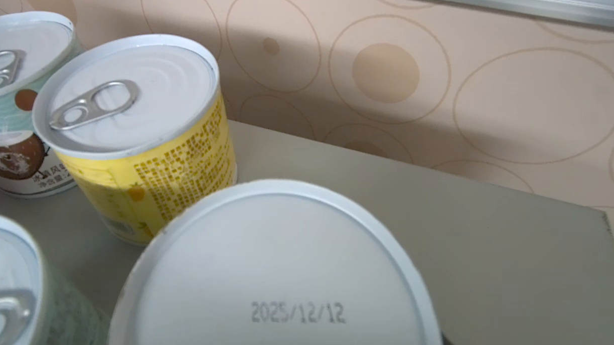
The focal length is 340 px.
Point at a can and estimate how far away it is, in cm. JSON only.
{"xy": [128, 111], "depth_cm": 13.4}
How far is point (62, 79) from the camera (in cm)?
14.8
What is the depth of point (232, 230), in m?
0.09
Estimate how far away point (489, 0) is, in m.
0.20
